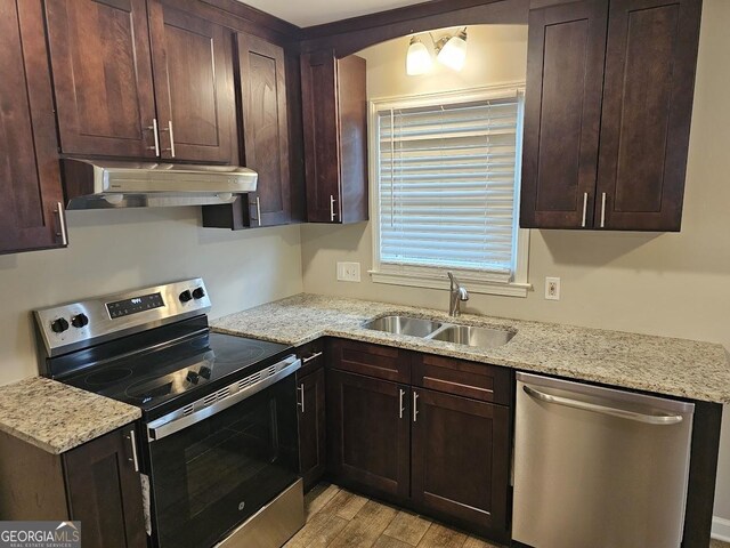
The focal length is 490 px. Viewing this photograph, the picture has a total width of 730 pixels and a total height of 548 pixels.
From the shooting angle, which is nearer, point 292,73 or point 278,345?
point 278,345

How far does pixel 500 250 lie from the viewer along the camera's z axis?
2.64 m

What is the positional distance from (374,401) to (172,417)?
1029mm

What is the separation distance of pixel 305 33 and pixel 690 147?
1993 millimetres

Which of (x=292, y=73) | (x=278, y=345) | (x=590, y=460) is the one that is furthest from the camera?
(x=292, y=73)

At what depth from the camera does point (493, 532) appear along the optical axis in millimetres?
2225

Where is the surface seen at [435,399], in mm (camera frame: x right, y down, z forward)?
(320, 570, 2232)

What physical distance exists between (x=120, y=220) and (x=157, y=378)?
2.49 feet

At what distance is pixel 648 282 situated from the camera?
2.26 metres

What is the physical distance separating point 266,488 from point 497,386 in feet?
3.62

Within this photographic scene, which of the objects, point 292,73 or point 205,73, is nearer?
point 205,73

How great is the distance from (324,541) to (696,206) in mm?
2242

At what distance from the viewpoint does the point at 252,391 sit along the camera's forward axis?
200 cm

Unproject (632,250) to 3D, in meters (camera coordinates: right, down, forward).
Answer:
(1.24, -0.11, 2.27)

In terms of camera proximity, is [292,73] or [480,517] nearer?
[480,517]

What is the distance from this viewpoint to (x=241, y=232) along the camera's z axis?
9.30ft

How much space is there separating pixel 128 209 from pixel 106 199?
0.48 m

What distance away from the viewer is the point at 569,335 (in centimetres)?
232

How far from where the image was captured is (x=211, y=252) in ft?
8.69

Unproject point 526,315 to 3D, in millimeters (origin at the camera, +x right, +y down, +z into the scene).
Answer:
(850, 219, 2578)

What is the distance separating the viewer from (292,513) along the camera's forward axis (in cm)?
230

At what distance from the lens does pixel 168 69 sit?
80.1 inches

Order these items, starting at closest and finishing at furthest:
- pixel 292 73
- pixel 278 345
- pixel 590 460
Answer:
pixel 590 460, pixel 278 345, pixel 292 73
